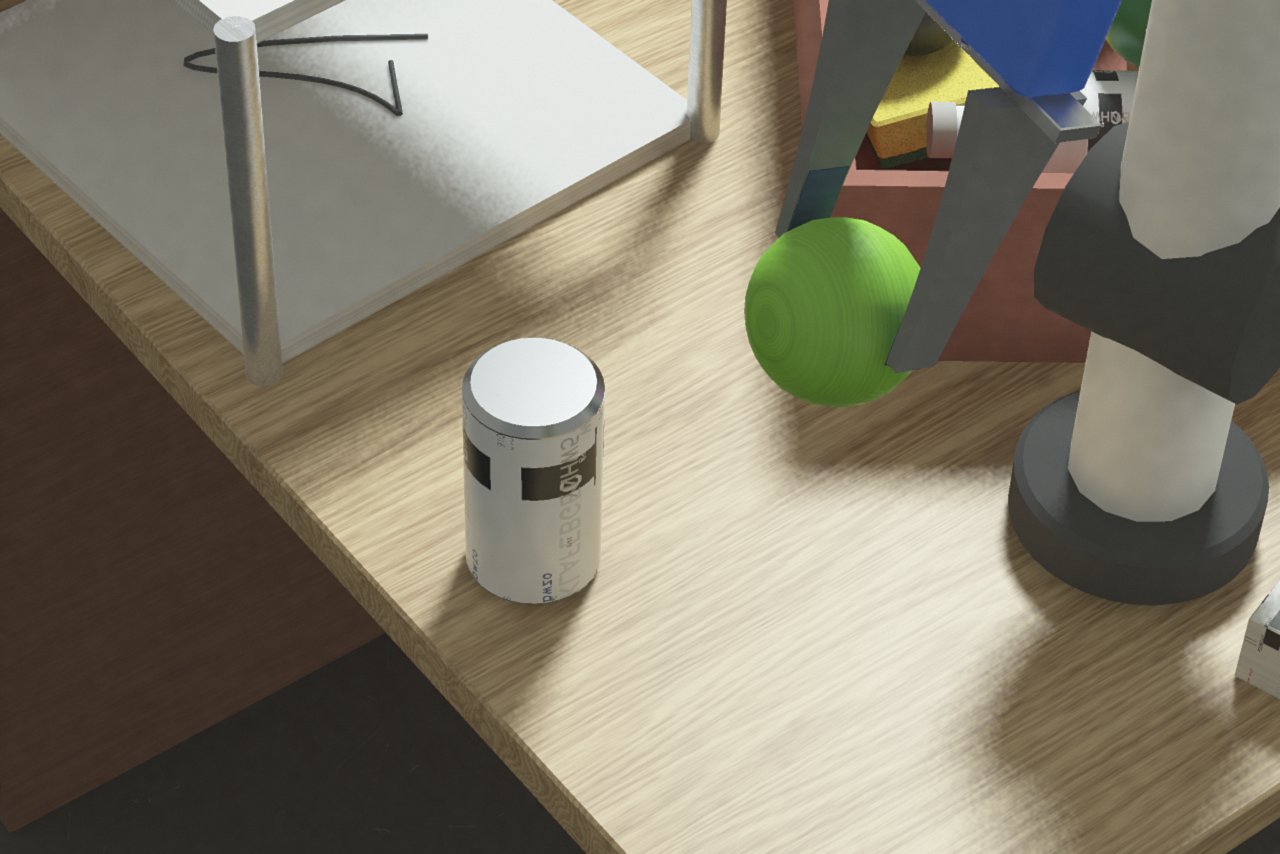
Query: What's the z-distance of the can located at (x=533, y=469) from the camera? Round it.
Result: 1.4 meters
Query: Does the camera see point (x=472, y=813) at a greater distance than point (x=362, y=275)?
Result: yep
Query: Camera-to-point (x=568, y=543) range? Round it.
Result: 1.4 meters
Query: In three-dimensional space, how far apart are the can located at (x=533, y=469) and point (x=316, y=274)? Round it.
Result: 0.3 meters
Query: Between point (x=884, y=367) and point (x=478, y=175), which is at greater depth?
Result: point (x=478, y=175)
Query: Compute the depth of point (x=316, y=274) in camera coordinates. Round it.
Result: 1.6 meters
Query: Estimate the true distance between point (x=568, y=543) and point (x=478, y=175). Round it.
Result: 0.3 meters
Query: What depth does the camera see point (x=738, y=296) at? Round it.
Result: 1.6 meters
